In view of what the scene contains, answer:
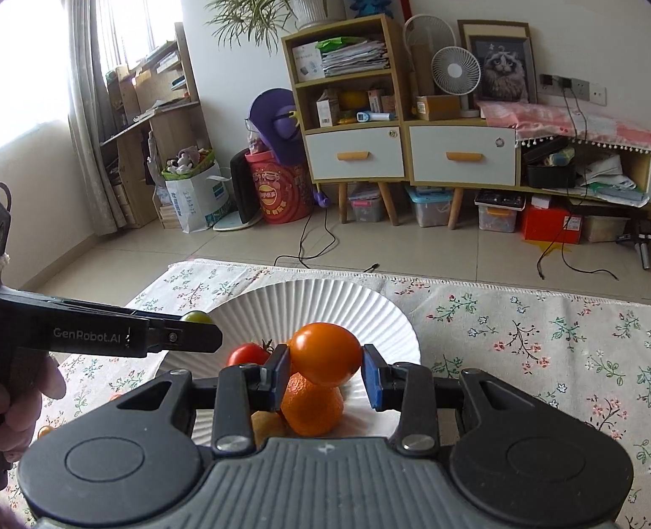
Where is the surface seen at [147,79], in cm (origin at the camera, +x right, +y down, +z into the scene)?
(-124.7, -132.3, 167.6)

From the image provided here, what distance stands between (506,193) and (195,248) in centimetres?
133.1

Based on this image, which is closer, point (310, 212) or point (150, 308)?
point (150, 308)

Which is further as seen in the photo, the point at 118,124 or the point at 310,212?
the point at 118,124

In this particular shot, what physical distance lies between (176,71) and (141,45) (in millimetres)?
596

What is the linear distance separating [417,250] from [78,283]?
1774mm

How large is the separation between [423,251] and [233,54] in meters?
1.29

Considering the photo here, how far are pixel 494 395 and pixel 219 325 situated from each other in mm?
253

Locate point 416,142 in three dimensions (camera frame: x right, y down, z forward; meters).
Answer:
(0.298, -0.403, 0.953)

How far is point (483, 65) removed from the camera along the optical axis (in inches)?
35.03

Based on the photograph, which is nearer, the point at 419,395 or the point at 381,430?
the point at 419,395

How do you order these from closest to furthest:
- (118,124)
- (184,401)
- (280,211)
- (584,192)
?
1. (184,401)
2. (584,192)
3. (280,211)
4. (118,124)

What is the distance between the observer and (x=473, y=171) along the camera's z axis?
36.23 inches

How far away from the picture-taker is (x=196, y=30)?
4.089 feet

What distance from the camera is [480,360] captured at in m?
0.23

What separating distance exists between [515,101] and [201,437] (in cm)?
131.6

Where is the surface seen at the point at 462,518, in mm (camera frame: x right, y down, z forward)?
(21, 39, 33)

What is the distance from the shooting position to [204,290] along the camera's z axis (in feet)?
1.33

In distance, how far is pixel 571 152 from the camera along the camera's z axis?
2.311 feet

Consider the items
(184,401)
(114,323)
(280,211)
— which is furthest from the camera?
(280,211)

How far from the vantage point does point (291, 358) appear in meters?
0.13

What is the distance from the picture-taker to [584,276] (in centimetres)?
71.8

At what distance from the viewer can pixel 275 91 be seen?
1.17 m
